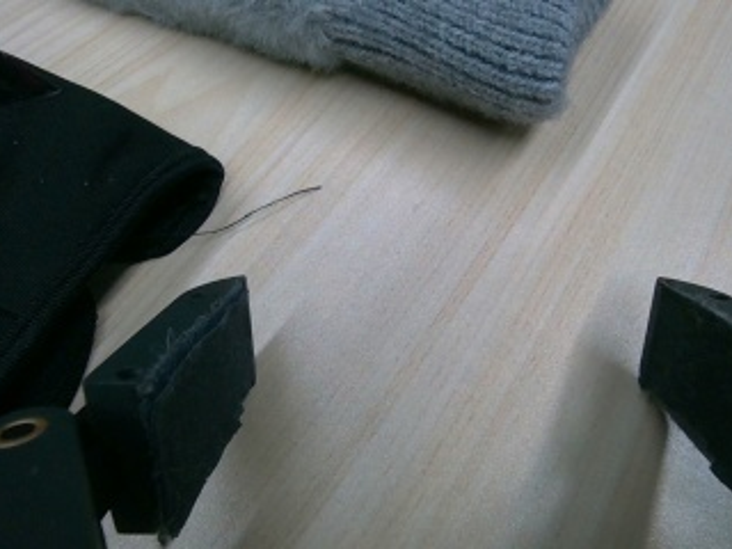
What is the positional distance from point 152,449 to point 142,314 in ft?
0.197

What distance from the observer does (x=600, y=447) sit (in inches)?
3.79

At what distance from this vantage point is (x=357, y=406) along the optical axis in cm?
10.3

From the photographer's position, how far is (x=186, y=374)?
6.9 centimetres

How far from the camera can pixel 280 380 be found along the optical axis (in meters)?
0.107

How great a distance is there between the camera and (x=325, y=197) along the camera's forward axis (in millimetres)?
128

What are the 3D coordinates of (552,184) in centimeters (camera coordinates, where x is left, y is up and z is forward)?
(-4.9, 2.4, 12.6)

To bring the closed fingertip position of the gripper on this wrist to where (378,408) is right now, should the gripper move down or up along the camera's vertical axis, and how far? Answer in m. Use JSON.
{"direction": "down", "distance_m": 0.020}

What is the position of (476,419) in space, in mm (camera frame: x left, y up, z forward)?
(-23, -30, 100)

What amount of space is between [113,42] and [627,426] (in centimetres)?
17.9

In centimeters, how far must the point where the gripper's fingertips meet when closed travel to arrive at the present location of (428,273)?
1.0

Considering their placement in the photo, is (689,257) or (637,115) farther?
(637,115)

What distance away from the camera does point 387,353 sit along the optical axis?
10.8 cm

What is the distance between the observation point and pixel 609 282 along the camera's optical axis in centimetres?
11.2

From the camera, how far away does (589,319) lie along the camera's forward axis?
109 mm

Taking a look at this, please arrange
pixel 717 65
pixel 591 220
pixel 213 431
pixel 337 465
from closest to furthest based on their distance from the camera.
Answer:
1. pixel 213 431
2. pixel 337 465
3. pixel 591 220
4. pixel 717 65

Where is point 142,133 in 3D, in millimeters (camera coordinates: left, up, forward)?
(53, 33, 122)

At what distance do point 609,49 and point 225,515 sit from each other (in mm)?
163

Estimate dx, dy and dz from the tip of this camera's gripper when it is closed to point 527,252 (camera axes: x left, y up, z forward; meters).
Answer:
(-0.020, 0.013, 0.005)

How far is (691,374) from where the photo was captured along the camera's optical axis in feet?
0.246

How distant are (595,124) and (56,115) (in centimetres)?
13.8

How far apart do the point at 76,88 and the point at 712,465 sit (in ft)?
0.523

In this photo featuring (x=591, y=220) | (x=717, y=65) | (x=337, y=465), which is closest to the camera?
(x=337, y=465)

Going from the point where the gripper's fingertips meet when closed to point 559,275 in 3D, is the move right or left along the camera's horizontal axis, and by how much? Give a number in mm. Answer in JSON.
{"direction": "right", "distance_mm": 27}

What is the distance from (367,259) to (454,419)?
0.042 metres

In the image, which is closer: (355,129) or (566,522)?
(566,522)

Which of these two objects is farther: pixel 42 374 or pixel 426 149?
pixel 426 149
